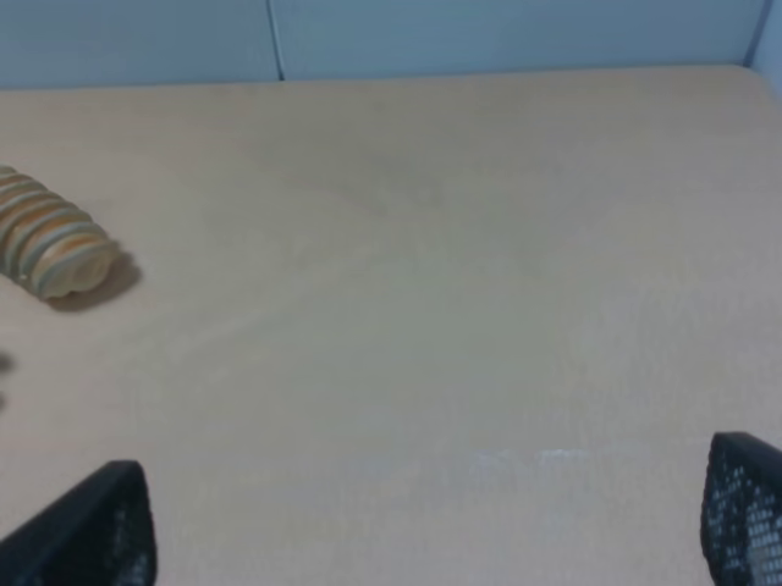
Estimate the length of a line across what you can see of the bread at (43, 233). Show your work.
Physical span ≈ 6.1 cm
Edge pixels: (13, 281), (66, 200)
Span in the image = √((66 − 13)² + (281 − 200)²) = 97 px
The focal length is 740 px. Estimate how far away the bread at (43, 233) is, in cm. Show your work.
Depth = focal length × physical span / span in the image = 740 × 6.1 / 97 = 46.5 cm
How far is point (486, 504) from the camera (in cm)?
38.9
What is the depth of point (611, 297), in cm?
49.6
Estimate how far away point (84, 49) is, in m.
0.66
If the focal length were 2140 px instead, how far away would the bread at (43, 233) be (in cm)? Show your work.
Depth = focal length × physical span / span in the image = 2140 × 6.1 / 97 = 134.6 cm
